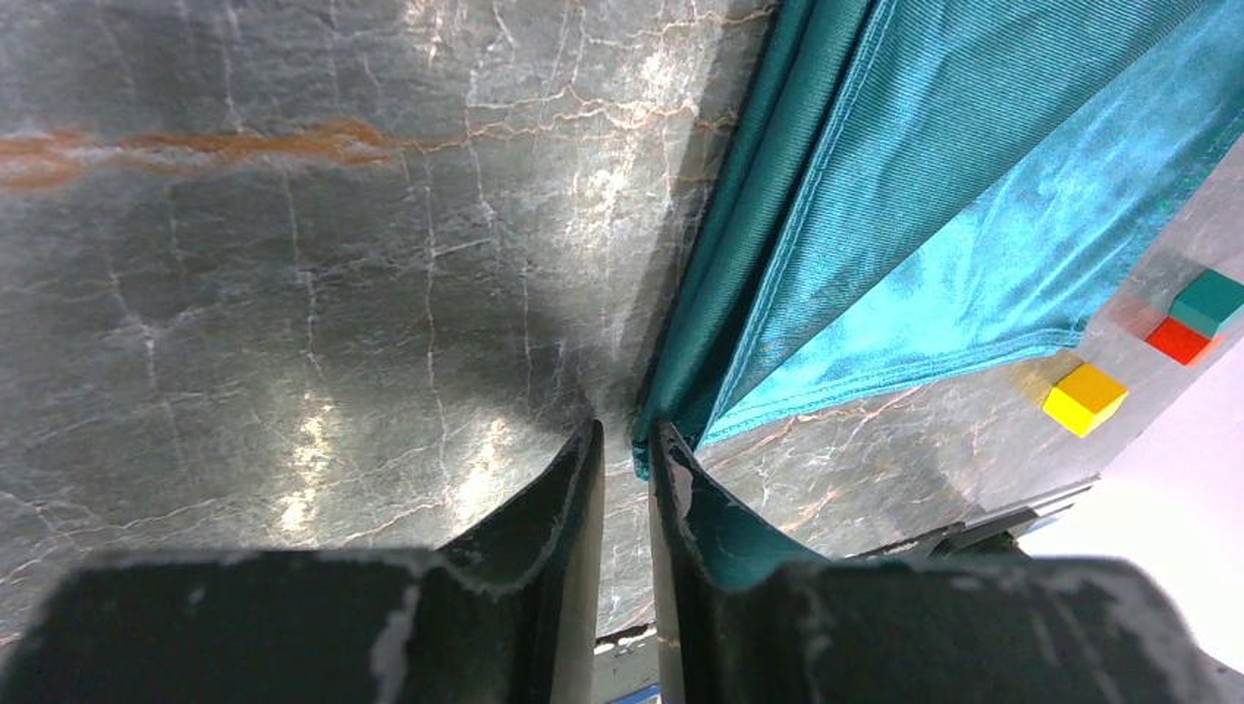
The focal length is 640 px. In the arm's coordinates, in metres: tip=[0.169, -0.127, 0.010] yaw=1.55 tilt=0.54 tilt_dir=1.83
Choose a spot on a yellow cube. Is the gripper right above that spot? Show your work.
Yellow cube: pixel (1086, 396)
Spot straight below the gripper: (611, 417)
Error right in the picture: about 0.286 m
Error up in the picture: about -0.134 m (as if seen from straight overhead; perspective puts the point's pixel above the landing spot)
Picture right, in the arm's axes = (cos(yaw), sin(yaw)) = (cos(1.55), sin(1.55)) = (0.021, 1.000)
Picture up, in the arm's axes = (-sin(yaw), cos(yaw)) = (-1.000, 0.021)
Move = error right * picture right + error up * picture up = 0.286 * (0.021, 1.000) + (-0.134) * (-1.000, 0.021) = (0.140, 0.283) m
Goal = tip + move = (0.169, -0.127) + (0.140, 0.283) = (0.309, 0.156) m
Length of the move = sqrt(0.140^2 + 0.283^2) = 0.316 m
Lined up (within 0.02 m)? 0.316 >= 0.02, so no
